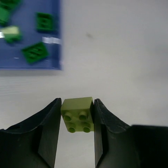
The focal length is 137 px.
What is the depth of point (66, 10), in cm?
31.9
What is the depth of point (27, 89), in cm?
30.5
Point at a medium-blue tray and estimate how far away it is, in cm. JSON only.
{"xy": [5, 52], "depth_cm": 27.4}
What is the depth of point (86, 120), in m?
0.130
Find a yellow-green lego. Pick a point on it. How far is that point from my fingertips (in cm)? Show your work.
Where the fingertips would meet: at (75, 101), depth: about 14.9 cm
Yellow-green lego: at (78, 113), depth: about 12.8 cm
Ahead = object depth - fingertip depth = 12.8 - 14.9 = -2.1 cm
Right of the fingertips: about 0.3 cm
Down from the fingertips: about 0.9 cm
Total distance = sqrt(ahead^2 + right^2 + down^2) = sqrt((-2.1)^2 + 0.3^2 + 0.9^2) = 2.3 cm
